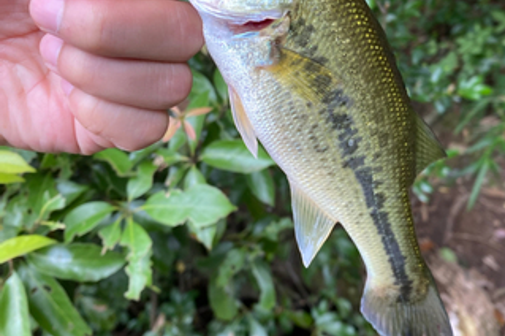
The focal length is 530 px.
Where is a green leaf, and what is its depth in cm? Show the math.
Pixel: (76, 262)
Opposite edges: (29, 259), (122, 265)
Apparent size = √((122 − 29)² + (265 − 259)²) = 93 px
True size ≈ 5.0 cm
Depth = focal length × true size / apparent size = 530 × 5.0 / 93 = 28.5 cm
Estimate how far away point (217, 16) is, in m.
0.226
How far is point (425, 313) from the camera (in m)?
0.281
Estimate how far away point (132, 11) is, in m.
0.200
